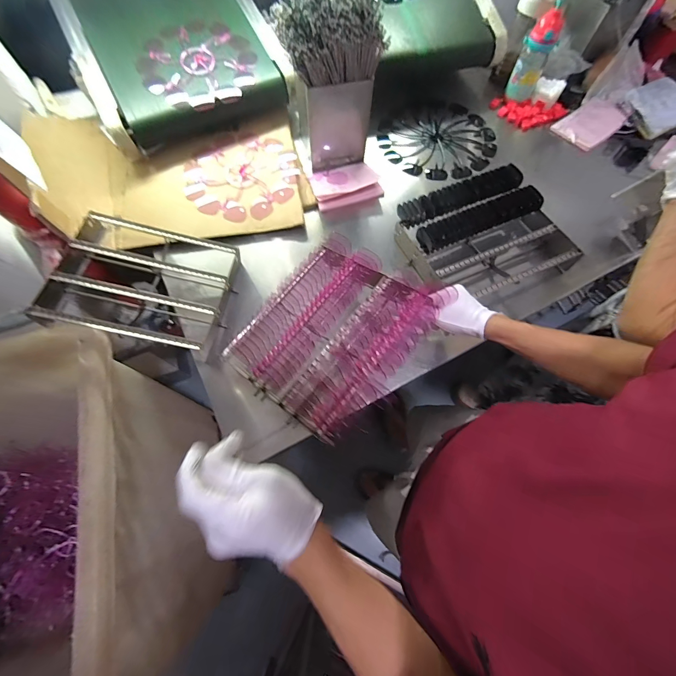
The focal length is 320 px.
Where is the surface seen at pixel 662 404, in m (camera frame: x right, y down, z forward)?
(0.234, 0.048, 0.229)

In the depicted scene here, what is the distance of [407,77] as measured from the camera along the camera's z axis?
946 millimetres

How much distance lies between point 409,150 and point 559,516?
0.937 metres

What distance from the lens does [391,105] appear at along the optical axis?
0.937 meters

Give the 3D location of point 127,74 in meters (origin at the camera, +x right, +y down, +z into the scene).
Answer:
(-0.516, -0.645, 0.779)

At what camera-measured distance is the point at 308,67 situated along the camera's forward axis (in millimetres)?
609

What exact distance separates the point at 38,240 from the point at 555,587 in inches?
38.01

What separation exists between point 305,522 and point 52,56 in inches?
49.86

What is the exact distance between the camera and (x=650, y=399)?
0.793 feet

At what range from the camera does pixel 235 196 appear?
78.3 centimetres

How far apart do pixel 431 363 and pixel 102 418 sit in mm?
613

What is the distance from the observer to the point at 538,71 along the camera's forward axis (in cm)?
87.5

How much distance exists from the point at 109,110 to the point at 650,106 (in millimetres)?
1456

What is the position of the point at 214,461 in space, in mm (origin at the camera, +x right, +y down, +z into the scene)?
(-110, 110, 284)

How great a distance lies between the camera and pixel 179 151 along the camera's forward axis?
0.842 meters

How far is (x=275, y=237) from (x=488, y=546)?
0.698 m

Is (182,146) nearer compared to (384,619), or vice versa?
(384,619)

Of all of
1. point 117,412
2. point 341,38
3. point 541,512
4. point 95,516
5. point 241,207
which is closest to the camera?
point 541,512

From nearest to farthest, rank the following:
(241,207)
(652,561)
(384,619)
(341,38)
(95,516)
(652,561) → (384,619) → (95,516) → (341,38) → (241,207)

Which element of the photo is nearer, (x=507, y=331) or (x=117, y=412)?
(x=507, y=331)

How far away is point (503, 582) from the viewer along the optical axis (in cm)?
24.1

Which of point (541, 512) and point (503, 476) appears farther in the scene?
point (503, 476)

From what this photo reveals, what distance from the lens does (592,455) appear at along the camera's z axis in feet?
0.827
